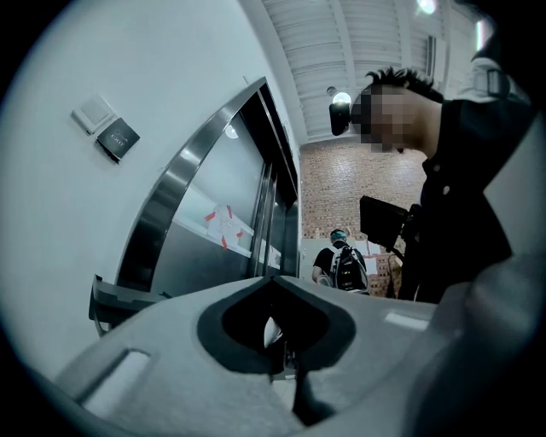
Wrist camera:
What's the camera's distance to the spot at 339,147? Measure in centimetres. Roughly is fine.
366
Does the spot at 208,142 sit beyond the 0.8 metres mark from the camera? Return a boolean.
False
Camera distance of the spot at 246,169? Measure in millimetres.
1159
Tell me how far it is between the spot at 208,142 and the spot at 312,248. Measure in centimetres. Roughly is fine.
204
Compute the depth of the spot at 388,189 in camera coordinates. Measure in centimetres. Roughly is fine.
245
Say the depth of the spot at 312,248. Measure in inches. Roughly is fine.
81
